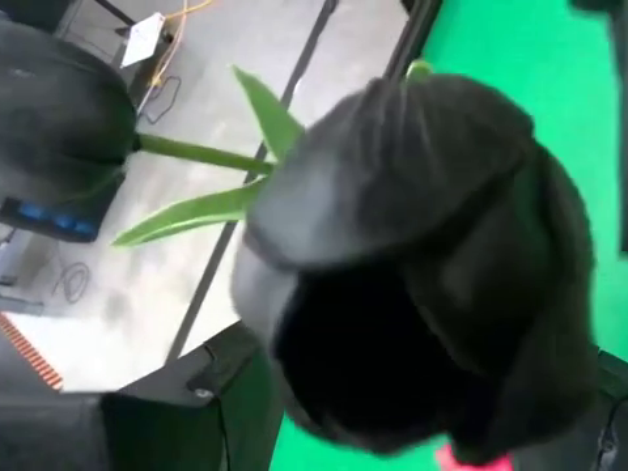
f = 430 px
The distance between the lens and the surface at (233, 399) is 0.06 metres.
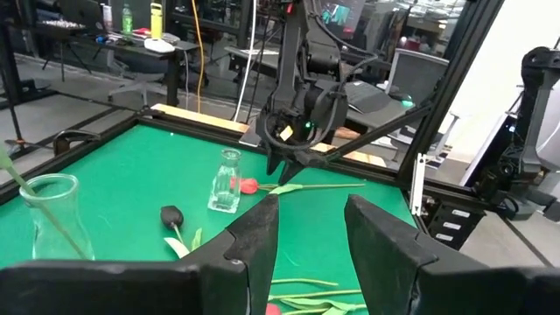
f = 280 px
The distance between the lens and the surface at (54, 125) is 2.23 metres.
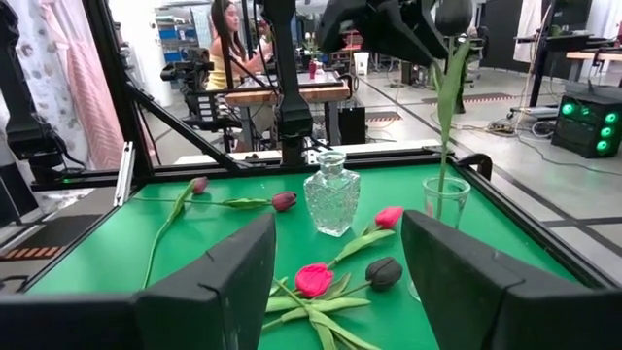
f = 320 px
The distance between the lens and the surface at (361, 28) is 0.35 metres.
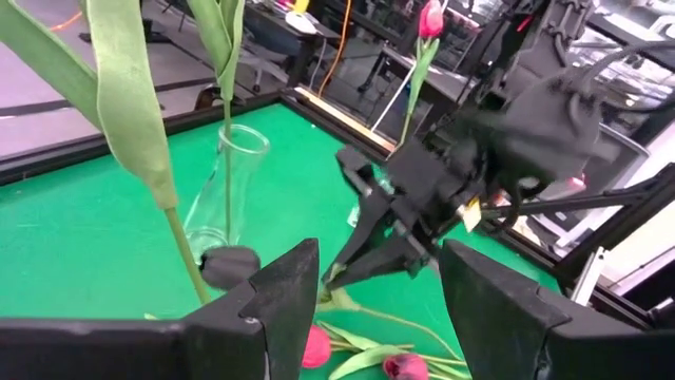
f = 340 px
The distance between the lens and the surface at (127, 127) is 0.11 metres.
